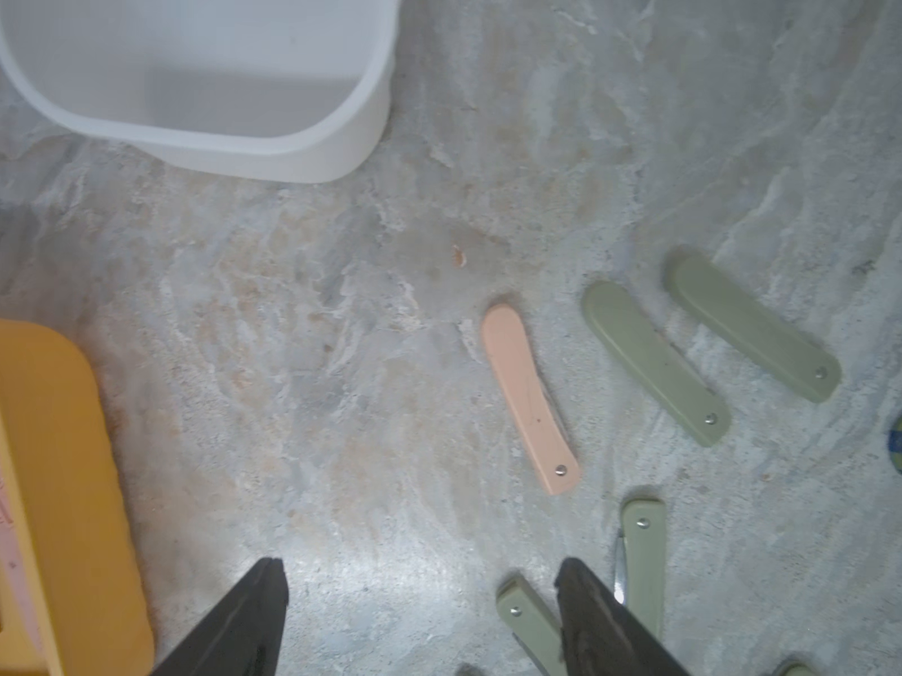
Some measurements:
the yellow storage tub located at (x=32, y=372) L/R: left
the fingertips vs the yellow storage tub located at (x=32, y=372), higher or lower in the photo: lower
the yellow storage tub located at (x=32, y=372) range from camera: 19 centimetres
